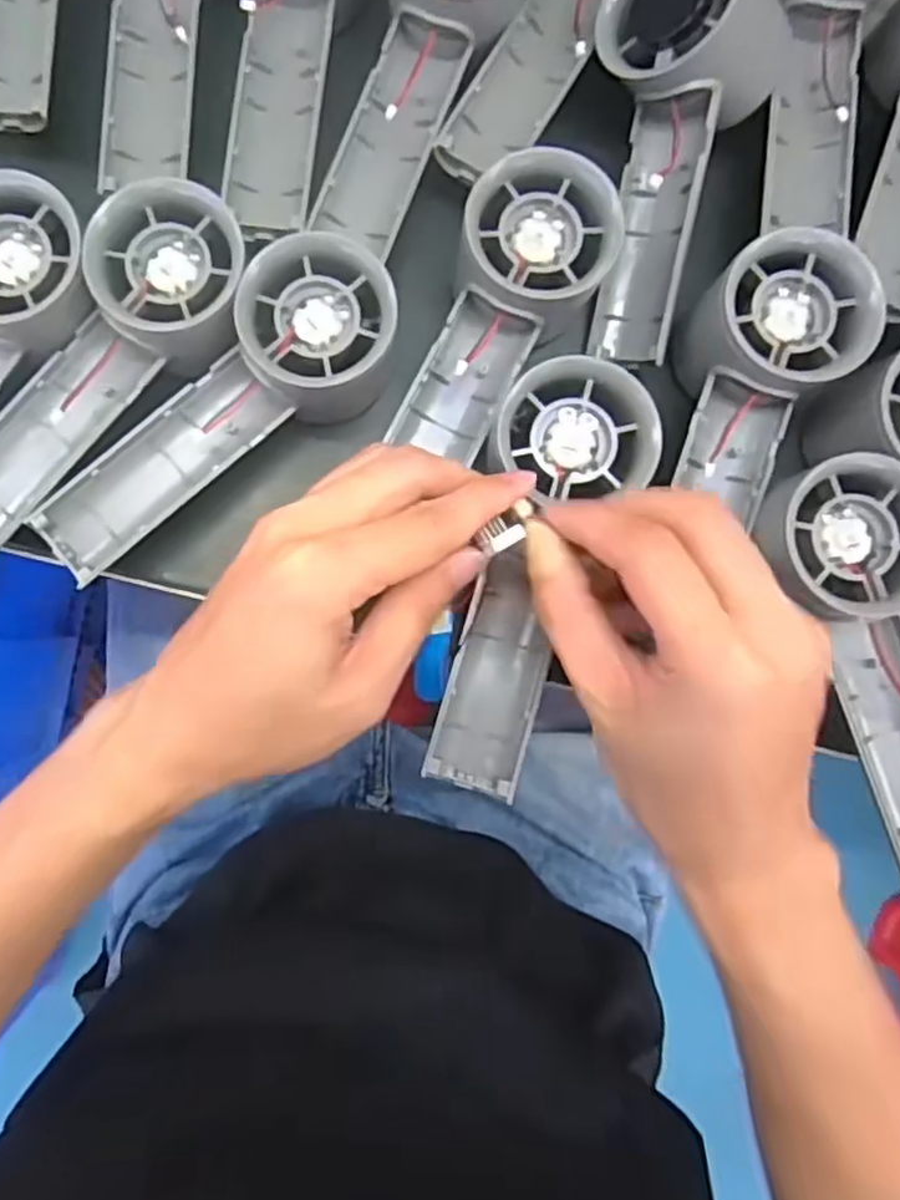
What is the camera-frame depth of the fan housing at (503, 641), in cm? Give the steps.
Opposite edges: (611, 361), (431, 780)
True size across the view ≈ 16.6 cm
Size in the image = √((611 − 431)² + (780 − 361)²) = 456 px
Focal length ≈ 800 px
Depth = focal length × true size / size in the image = 800 × 16.6 / 456 = 29.1 cm
